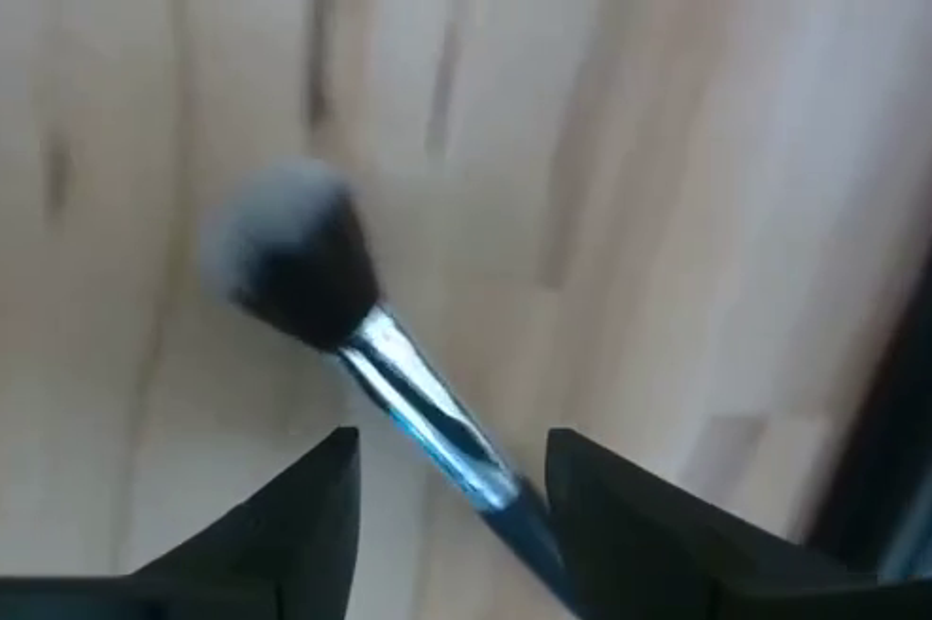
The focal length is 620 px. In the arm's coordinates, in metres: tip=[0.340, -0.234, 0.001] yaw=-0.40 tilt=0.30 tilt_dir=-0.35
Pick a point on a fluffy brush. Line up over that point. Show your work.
Fluffy brush: pixel (356, 322)
Going straight down, the gripper lands at: (439, 428)
Offset right in the image ~ -0.016 m
Offset up in the image ~ 0.023 m
Image right, in the arm's axes = (cos(yaw), sin(yaw)) = (cos(-0.40), sin(-0.40)) = (0.921, -0.389)
Image up, in the arm's axes = (-sin(yaw), cos(yaw)) = (0.389, 0.921)
Move = offset right * image right + offset up * image up = -0.016 * (0.921, -0.389) + 0.023 * (0.389, 0.921) = (-0.006, 0.027) m
Target = tip + move = (0.340, -0.234) + (-0.006, 0.027) = (0.334, -0.207) m
Length of the move = sqrt((-0.006)**2 + 0.027**2) = 0.028 m
Lined up to begin with (within 0.02 m)? 0.028 >= 0.02, so no
